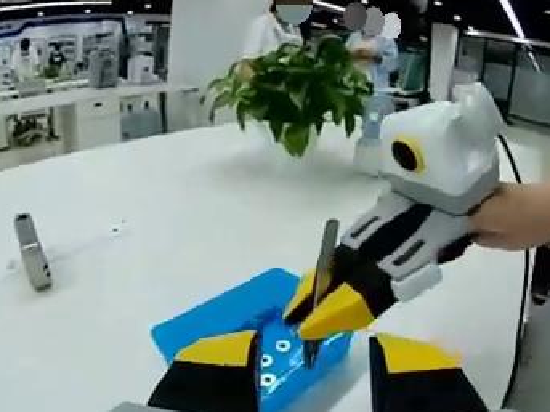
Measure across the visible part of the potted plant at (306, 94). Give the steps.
Real span ≈ 31.3 cm
Endpoints: (238, 120), (363, 74)
Span in the image = √((363 - 238)² + (120 - 74)²) = 133 px
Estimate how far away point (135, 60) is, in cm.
282.1
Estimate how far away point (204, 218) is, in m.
0.56
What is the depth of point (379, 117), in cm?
81.2
